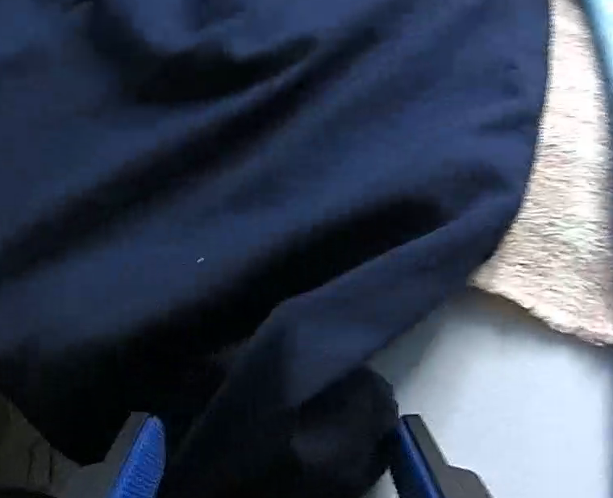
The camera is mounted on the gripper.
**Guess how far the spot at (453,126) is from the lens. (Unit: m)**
Its depth is about 0.146 meters.

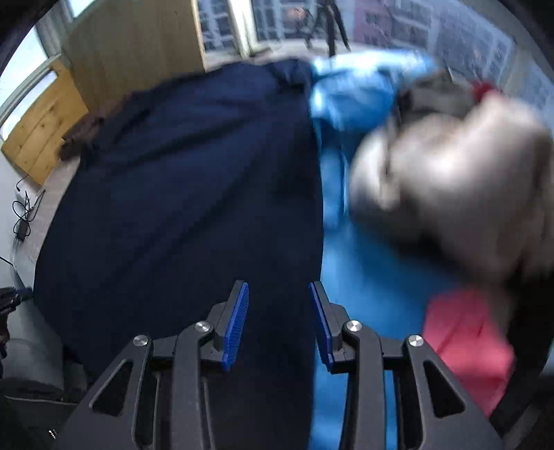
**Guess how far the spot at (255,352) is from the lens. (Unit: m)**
Its depth is about 0.144 meters.

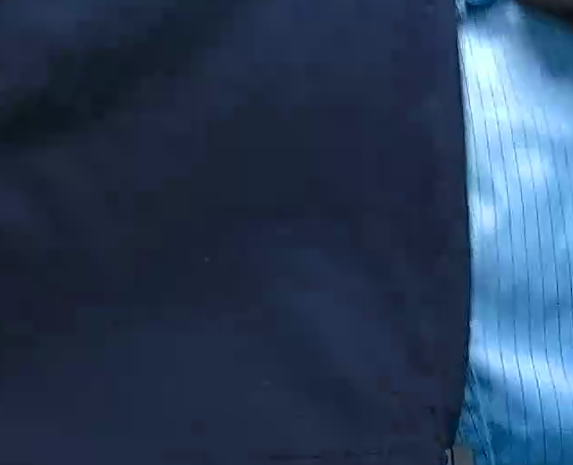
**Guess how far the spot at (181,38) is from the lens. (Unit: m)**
Its depth is about 0.152 meters.

